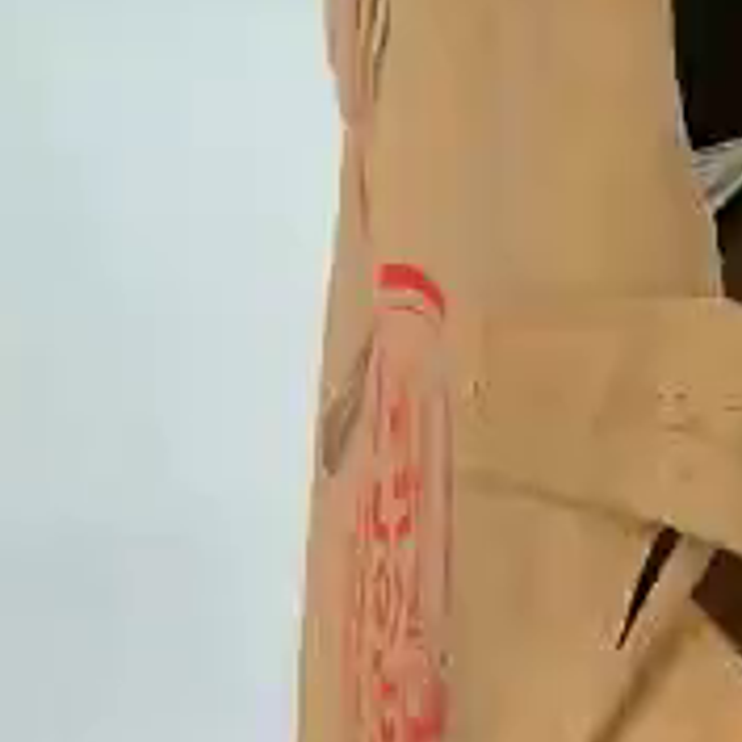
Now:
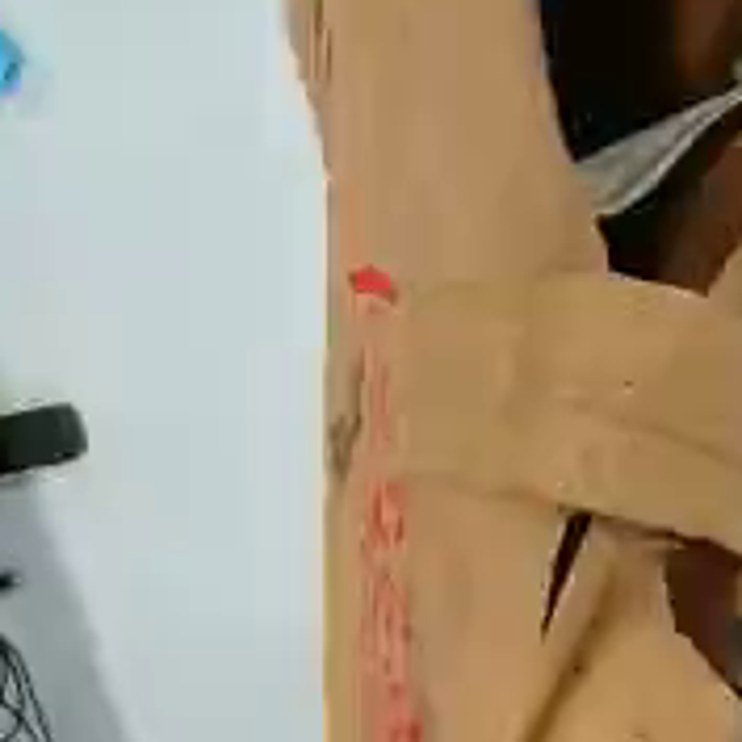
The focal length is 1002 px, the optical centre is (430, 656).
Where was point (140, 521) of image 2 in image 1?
out of view
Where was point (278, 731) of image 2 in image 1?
[95, 647]
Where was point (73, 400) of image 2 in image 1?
out of view
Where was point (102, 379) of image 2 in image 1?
out of view
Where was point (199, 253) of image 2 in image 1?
out of view
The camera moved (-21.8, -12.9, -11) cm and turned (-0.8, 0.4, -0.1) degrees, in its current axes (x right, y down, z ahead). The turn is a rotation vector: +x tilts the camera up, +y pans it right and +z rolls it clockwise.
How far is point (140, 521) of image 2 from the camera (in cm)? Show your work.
Match in image 1: out of view, so can't triangulate
Depth: about 125.0 cm
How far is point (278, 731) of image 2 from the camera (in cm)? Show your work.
Match in image 1: (95, 647)
Lens distortion: small
Without the rotation = (95, 647) rotated by (0.8, -0.4, 0.1) degrees = (87, 632)
Parallax in x = 87 - 278 = -191 px
Pixels from centre = 87 - 430 = -343 px
Depth = (focal length * move right - pixels from centre * move ahead) / parallax = (1002 * (-21.8) - (-343) * (-11)) / (-191) = (-21843.6 - 3773) / (-191) = -25616.6 / (-191) = 134.1 cm
